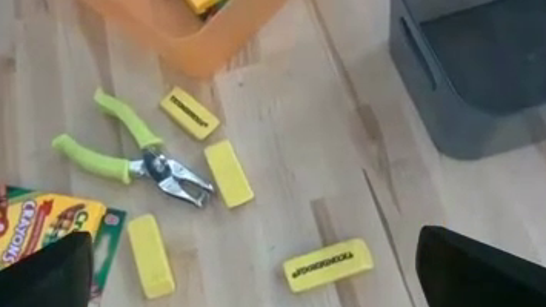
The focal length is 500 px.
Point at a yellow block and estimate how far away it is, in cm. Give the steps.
Position in the image: (342, 260)
Edge pixels: (288, 279), (368, 251)
Size in pixels = √((368 − 288)² + (279 − 251)²) = 85 px
Actual size ≈ 5.7 cm
Distance from the camera = focal length × actual size ÷ size in pixels = 500 × 5.7 ÷ 85 = 33.5 cm
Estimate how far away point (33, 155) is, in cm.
41.8
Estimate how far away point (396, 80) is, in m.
0.39
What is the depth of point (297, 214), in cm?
36.1
